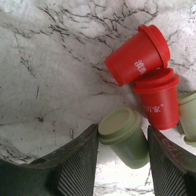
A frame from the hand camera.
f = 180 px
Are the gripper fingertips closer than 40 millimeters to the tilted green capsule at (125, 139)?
yep
